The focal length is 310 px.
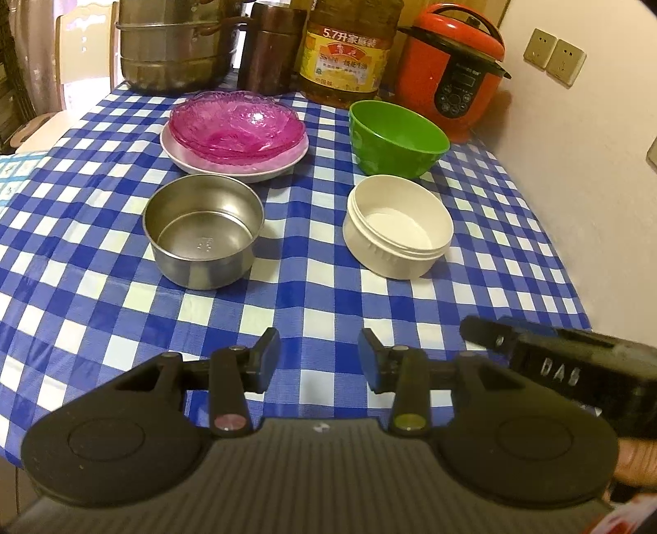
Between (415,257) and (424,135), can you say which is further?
(424,135)

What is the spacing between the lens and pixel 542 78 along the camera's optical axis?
42.2 cm

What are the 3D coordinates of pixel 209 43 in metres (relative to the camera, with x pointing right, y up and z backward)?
(-0.205, 0.398, -0.433)

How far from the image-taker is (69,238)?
249 millimetres

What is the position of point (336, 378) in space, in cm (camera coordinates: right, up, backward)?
(1.3, -9.5, -23.2)

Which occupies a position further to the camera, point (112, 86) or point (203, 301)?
point (112, 86)

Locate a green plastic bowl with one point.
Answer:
(396, 138)

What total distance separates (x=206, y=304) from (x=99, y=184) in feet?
0.750

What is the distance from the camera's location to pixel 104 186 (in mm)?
305

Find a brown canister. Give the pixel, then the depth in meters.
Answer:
(273, 47), 0.481 meters

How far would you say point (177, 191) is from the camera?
28.2 centimetres

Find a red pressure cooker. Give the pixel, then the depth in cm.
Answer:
(452, 70), 43.9 cm

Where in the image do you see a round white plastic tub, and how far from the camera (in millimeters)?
[397, 226], 364 millimeters

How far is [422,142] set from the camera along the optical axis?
17.02 inches

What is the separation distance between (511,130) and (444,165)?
0.242 m

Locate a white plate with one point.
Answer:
(246,173)

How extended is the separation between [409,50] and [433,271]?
17.88 inches

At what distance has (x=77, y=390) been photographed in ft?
0.558

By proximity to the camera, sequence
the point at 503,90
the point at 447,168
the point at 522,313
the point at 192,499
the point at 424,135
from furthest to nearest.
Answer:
the point at 503,90
the point at 447,168
the point at 424,135
the point at 522,313
the point at 192,499

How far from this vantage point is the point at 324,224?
1.118 feet

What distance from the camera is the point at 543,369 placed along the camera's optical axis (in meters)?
0.109

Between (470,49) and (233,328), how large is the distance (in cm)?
59.1

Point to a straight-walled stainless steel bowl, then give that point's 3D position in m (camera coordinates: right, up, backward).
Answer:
(203, 230), at (-0.120, 0.030, -0.299)
